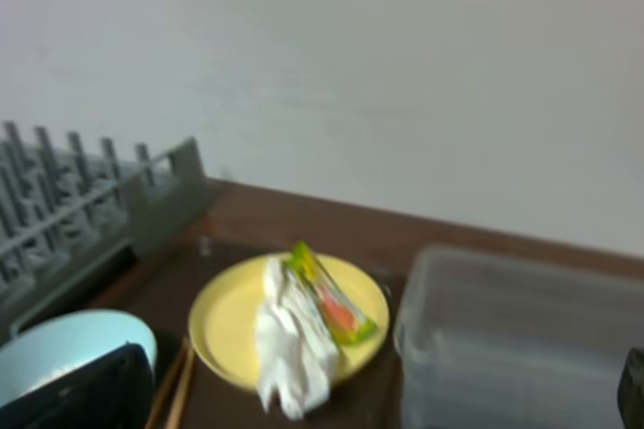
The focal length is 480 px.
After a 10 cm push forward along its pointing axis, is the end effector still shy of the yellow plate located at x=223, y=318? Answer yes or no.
yes
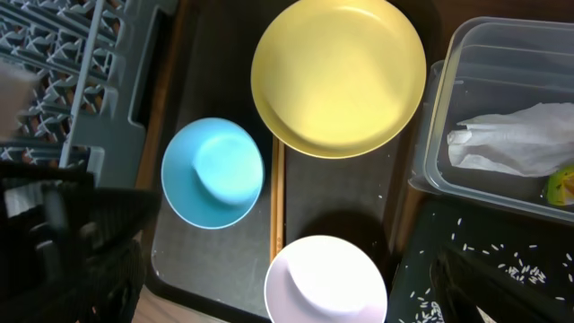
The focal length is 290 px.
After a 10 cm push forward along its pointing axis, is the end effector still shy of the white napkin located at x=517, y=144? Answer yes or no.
yes
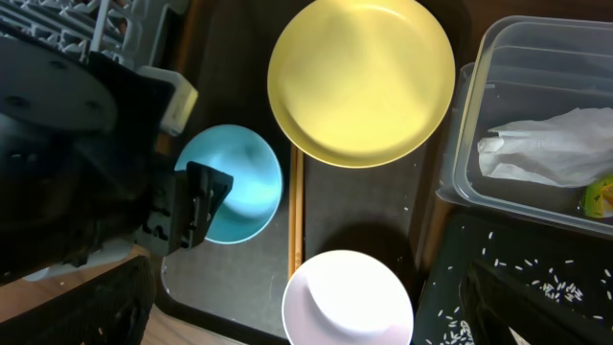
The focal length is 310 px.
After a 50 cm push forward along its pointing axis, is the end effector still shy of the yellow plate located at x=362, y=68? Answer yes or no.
no
